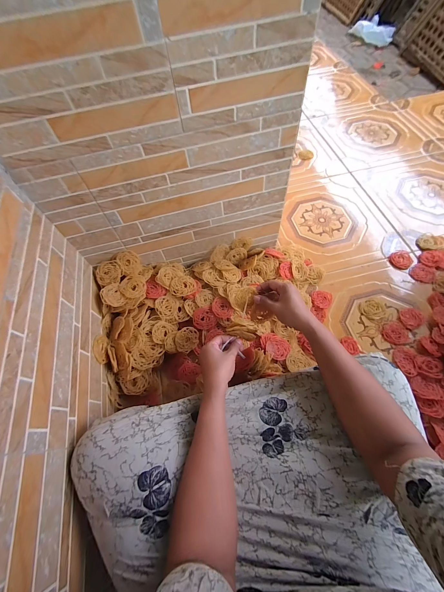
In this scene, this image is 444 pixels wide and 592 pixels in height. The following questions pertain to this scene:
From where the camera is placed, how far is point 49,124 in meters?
0.360

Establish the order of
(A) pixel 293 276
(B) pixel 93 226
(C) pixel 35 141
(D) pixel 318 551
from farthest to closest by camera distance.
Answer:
(A) pixel 293 276, (B) pixel 93 226, (C) pixel 35 141, (D) pixel 318 551

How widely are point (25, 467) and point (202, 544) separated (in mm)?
234

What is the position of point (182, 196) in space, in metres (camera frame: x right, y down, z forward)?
(-0.082, -0.209, 0.521)

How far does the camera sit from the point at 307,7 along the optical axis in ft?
1.064

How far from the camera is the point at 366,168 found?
3.140 ft

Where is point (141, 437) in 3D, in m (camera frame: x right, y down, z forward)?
(-0.123, 0.217, 0.379)

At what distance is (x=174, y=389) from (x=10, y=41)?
24.17 inches

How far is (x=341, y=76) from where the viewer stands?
1.297 metres

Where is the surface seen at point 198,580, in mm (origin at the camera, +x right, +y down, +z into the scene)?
(-24, 293, 255)

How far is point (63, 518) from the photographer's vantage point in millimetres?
342

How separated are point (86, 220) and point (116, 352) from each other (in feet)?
0.964

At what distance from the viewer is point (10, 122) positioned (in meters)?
0.348

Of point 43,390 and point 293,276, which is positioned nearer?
point 43,390

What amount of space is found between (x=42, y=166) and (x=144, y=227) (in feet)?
0.672

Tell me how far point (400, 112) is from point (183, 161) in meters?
1.243

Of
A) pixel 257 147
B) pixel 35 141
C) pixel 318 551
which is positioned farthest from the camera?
pixel 257 147

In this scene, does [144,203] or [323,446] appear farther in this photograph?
[144,203]

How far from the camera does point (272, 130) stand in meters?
0.449

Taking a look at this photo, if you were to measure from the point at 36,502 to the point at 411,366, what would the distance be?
2.395ft

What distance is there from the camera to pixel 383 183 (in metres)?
0.908

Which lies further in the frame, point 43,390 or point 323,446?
point 323,446

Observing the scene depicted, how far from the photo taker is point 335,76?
129.4 centimetres
